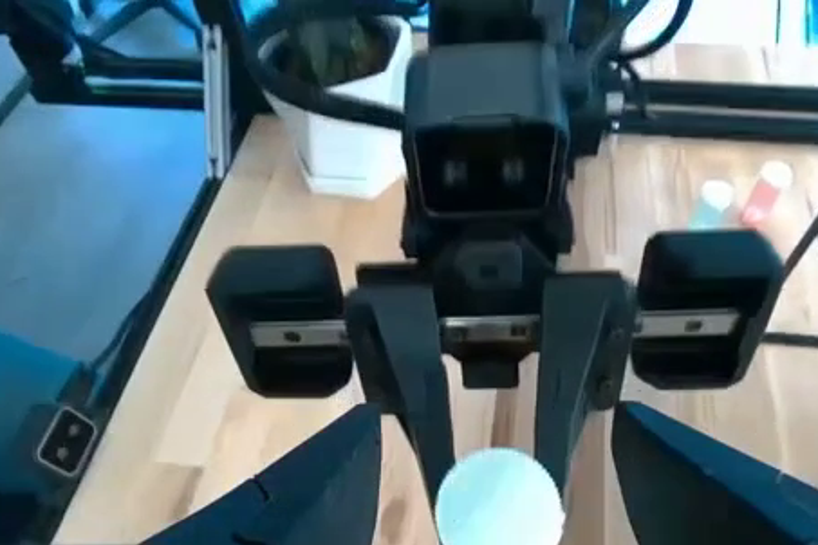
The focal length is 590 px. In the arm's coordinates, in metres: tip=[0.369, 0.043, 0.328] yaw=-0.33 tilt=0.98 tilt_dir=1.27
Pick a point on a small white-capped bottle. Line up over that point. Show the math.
Small white-capped bottle: at (497, 511)
Where the gripper would land: (504, 455)
Gap right in the picture ≈ -0.001 m
Gap up in the picture ≈ -0.011 m
Picture right, in the arm's axes = (cos(yaw), sin(yaw)) = (cos(-0.33), sin(-0.33)) = (0.946, -0.324)
Picture up, in the arm's axes = (-sin(yaw), cos(yaw)) = (0.324, 0.946)
Move = gap right * picture right + gap up * picture up = -0.001 * (0.946, -0.324) + (-0.011) * (0.324, 0.946) = (-0.005, -0.010) m
Target = tip + move = (0.369, 0.043) + (-0.005, -0.010) = (0.364, 0.033) m
Distance to move = sqrt((-0.005)^2 + (-0.010)^2) = 0.011 m
Lined up already (within 0.02 m)? 0.011 < 0.02, so yes
